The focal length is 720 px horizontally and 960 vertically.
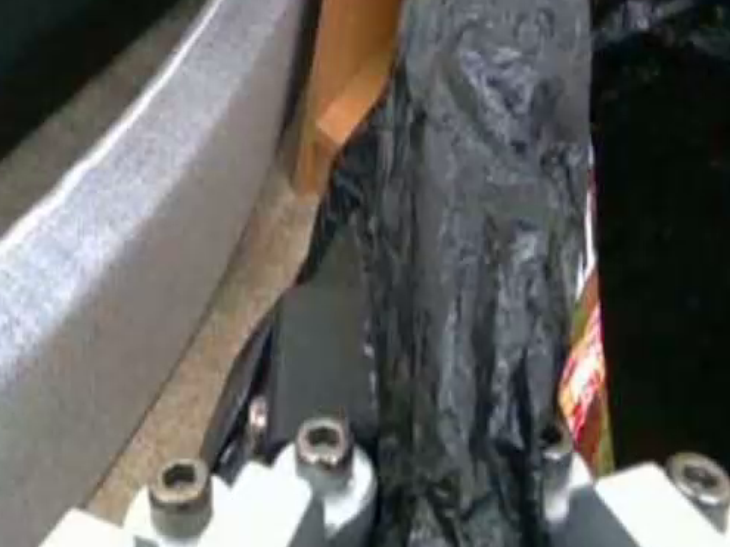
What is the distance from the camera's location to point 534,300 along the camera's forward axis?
0.323 feet

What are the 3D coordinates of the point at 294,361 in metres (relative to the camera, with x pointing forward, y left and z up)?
(0.107, 0.011, -0.010)

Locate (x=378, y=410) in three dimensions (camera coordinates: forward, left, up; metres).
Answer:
(0.103, -0.002, -0.015)

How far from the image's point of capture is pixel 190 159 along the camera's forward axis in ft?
1.506

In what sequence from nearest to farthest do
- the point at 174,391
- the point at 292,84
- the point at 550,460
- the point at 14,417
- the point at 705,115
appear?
the point at 550,460
the point at 705,115
the point at 14,417
the point at 174,391
the point at 292,84

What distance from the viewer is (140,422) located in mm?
542

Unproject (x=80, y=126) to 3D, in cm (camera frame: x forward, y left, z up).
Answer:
(57.7, 23.4, 9.1)

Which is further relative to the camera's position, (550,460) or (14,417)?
(14,417)

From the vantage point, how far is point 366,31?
2.194 feet

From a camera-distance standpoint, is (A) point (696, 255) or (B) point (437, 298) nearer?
(B) point (437, 298)

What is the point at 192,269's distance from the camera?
532 mm

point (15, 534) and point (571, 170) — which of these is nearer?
point (571, 170)

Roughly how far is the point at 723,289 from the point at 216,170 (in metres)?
0.370

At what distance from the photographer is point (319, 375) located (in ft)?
0.349

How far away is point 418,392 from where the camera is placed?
0.310ft

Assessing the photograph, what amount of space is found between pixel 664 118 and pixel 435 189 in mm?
112

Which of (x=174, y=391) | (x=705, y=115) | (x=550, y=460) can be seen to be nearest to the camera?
(x=550, y=460)

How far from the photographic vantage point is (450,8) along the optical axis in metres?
0.116

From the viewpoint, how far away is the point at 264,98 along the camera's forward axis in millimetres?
585

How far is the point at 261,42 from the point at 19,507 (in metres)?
0.294

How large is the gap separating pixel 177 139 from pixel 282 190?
0.250 meters

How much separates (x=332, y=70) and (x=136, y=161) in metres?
0.251
